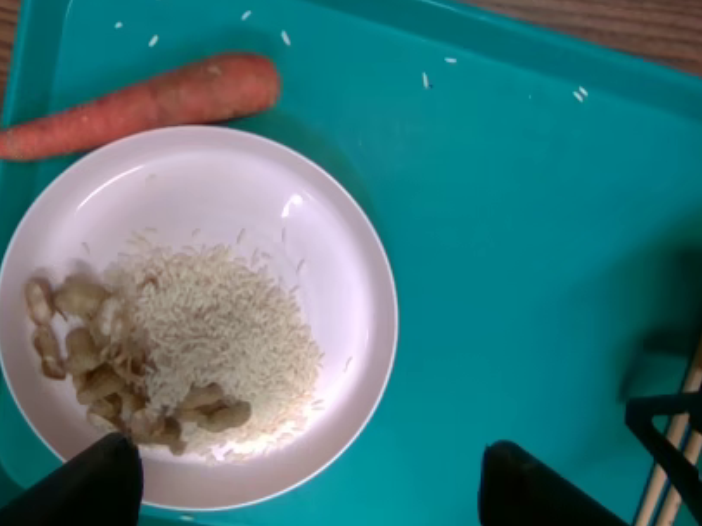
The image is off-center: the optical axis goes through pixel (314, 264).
Locate the carrot in 3D relative to the camera. Output x, y, z in millimeters, where the axes are x right, y down, z forward. Answer: (-39, -74, 237)
